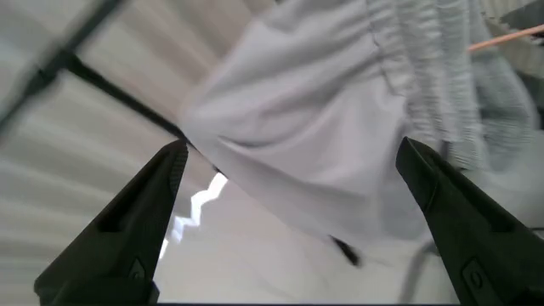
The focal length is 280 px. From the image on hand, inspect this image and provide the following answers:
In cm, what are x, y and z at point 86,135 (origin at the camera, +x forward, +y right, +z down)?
(108.8, -72.4, -7.9)

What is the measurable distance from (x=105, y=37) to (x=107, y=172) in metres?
0.595

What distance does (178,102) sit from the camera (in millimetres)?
1235

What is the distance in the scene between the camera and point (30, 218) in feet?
3.799

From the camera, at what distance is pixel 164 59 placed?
1085mm

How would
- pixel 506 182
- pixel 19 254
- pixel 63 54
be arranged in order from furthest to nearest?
pixel 19 254 → pixel 506 182 → pixel 63 54

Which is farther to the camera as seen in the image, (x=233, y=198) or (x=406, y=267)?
(x=233, y=198)

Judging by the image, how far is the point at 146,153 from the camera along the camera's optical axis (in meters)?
1.278

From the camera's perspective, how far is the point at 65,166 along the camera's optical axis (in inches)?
43.73

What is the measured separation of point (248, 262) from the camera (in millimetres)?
1369

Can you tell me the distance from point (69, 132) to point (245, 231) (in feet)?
2.967

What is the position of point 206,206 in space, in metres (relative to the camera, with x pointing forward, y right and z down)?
(1.655, -0.366, 0.312)

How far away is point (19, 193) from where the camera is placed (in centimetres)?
107.2

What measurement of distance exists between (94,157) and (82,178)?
0.109 meters

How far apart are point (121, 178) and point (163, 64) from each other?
1.920 ft

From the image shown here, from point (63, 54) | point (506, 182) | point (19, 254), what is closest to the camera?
point (63, 54)

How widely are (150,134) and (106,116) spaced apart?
0.200m

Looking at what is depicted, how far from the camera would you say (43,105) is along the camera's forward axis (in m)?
0.941

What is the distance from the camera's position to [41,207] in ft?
3.794

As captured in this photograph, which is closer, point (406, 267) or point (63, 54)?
point (63, 54)

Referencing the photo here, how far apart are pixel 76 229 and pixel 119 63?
0.850m

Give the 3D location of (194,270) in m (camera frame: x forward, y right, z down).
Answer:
(1.513, -0.406, 0.639)

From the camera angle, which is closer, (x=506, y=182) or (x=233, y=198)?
(x=506, y=182)
